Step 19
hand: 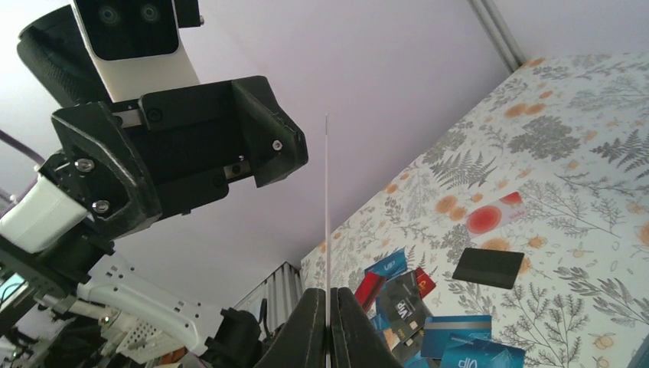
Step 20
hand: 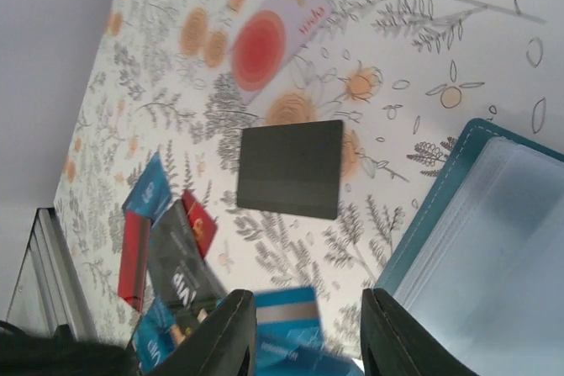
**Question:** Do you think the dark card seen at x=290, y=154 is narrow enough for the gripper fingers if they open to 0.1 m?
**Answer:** yes

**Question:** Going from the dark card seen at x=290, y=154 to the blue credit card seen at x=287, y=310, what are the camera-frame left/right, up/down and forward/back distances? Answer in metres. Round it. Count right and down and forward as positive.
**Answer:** [0.00, 0.09, -0.01]

